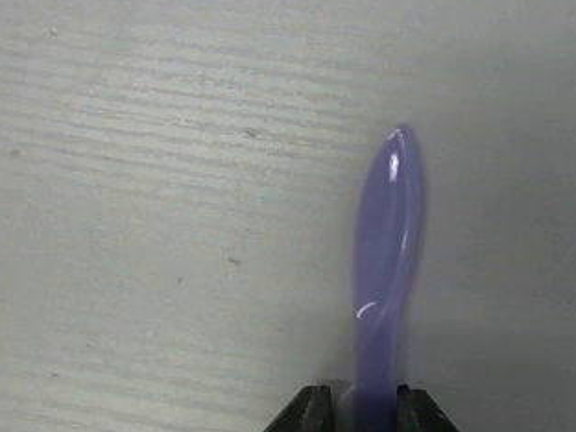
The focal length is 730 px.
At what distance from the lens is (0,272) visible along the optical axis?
0.155m

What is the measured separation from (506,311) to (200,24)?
0.082m

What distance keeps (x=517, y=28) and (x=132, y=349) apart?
10.0 cm

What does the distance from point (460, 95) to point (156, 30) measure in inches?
2.37

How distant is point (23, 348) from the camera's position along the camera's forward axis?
0.508ft

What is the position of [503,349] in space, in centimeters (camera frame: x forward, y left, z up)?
(14.1, -4.3, -2.7)

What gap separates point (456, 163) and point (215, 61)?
0.051m

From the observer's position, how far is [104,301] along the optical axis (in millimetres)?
152

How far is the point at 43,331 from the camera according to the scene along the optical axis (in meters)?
0.154

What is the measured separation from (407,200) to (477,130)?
1.9cm

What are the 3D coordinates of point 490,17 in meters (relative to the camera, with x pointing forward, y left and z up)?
(0.140, -0.039, 0.038)

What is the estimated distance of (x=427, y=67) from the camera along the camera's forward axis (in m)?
0.142

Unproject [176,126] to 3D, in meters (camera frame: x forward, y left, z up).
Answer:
(0.149, 0.022, 0.017)

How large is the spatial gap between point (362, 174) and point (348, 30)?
2.7 cm

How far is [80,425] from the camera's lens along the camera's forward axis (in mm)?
154

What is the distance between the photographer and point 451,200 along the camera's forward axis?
0.142 metres

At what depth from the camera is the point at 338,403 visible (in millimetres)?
146

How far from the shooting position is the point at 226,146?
147 mm
